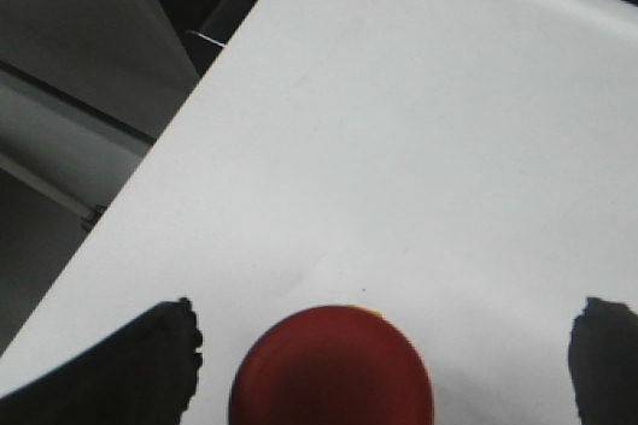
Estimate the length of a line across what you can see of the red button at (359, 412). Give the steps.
Real span ~ 3.8 cm
Endpoints: (229, 412), (432, 412)
Apparent span = 432 - 229 = 203 px
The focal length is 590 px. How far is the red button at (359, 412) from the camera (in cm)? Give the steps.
Depth = focal length * real span / apparent span = 590 * 3.8 / 203 = 11.0 cm
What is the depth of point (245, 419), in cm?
10.9
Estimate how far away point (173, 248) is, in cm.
19.7
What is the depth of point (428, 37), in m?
0.227
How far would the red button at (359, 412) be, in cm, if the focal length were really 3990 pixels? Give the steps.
Depth = focal length * real span / apparent span = 3990 * 3.8 / 203 = 74.7 cm
